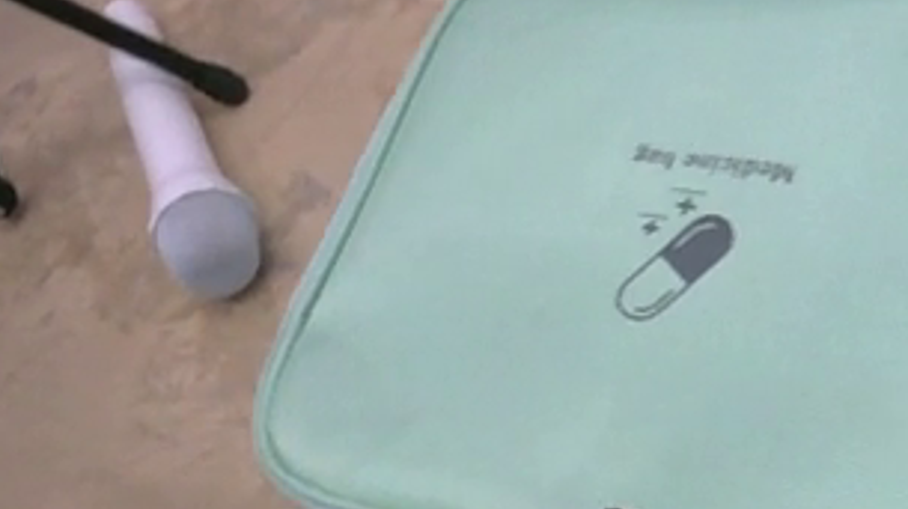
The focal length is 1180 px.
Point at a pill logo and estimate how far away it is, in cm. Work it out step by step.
Location: (692, 254)
Opposite edges: (624, 315), (728, 221)
Span in pixels = sqrt((728 - 624)^2 + (315 - 221)^2) = 140 px
Actual span: about 4.0 cm
Depth = focal length * actual span / span in pixels = 1180 * 4.0 / 140 = 33.7 cm
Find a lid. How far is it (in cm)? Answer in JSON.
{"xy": [784, 254], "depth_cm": 32.6}
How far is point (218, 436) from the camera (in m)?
0.511
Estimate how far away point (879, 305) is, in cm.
30.8
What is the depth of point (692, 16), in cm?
37.5
